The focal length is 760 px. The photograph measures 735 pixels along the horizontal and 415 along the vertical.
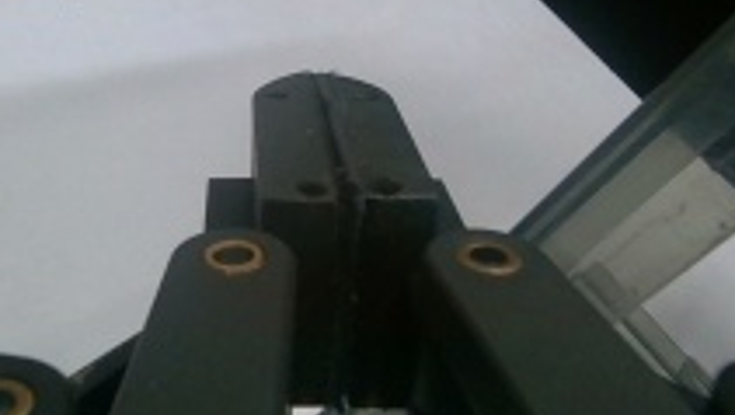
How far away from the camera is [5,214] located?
7.66 inches

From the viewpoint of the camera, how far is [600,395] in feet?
0.201

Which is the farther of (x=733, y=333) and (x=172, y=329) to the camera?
(x=733, y=333)

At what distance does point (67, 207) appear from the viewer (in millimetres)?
209

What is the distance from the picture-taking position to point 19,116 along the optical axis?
217 millimetres

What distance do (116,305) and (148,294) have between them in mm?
11

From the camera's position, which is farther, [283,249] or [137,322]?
[137,322]

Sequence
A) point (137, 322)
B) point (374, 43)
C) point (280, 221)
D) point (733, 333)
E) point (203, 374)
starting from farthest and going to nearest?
point (733, 333) > point (374, 43) > point (137, 322) > point (280, 221) > point (203, 374)

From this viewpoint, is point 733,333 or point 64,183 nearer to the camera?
point 64,183

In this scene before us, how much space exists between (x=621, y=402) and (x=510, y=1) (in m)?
0.501

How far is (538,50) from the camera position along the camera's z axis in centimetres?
50.2

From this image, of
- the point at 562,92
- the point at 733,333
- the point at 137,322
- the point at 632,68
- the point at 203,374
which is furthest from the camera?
the point at 632,68

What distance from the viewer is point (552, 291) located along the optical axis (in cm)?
7.3

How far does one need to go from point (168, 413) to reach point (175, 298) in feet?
0.048

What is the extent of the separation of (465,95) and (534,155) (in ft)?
0.152

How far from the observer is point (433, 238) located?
0.083 meters

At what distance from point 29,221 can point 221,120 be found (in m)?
0.093

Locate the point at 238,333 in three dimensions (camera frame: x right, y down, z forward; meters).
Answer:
(-0.011, 0.011, 0.065)

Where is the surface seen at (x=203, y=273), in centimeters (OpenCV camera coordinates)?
(-1.6, 0.6, 7.2)

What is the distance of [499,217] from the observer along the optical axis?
35.1 cm

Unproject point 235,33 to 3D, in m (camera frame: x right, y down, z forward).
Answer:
(-0.057, -0.074, 0.315)

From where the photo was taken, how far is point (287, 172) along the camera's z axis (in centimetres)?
8.9

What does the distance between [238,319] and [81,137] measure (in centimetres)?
18.2
